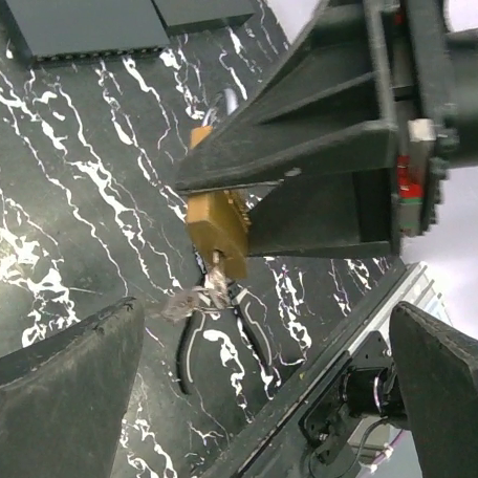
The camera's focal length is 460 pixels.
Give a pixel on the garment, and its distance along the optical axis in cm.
not in this picture
Point to the small dull-metal key, then give the depth in cm.
(214, 279), 19.7 centimeters
